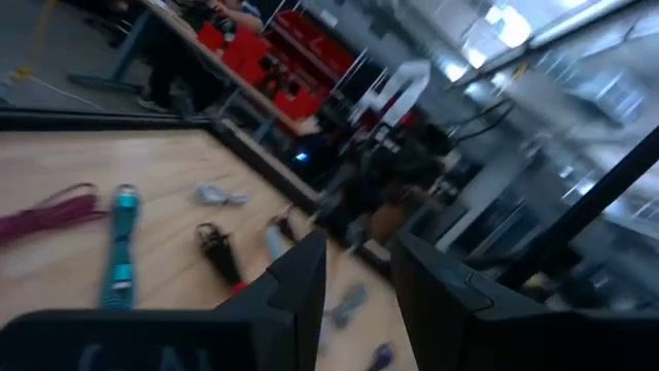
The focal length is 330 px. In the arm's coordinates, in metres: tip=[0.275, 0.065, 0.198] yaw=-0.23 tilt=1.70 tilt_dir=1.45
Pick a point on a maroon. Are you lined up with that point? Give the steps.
Maroon: at (51, 216)
Where the gripper would land if it went straight down: below the image
Gap right in the image ~ -0.165 m
Gap up in the image ~ 0.166 m
Image right, in the arm's axes = (cos(yaw), sin(yaw)) = (cos(-0.23), sin(-0.23)) = (0.974, -0.228)
Image up, in the arm's axes = (-sin(yaw), cos(yaw)) = (0.228, 0.974)
Move = gap right * image right + gap up * image up = -0.165 * (0.974, -0.228) + 0.166 * (0.228, 0.974) = (-0.123, 0.199) m
New position = tip + move = (0.275, 0.065) + (-0.123, 0.199) = (0.152, 0.264) m
Length of the move = sqrt((-0.123)**2 + 0.199**2) = 0.234 m
Lined up (within 0.02 m)? 0.234 >= 0.02, so no
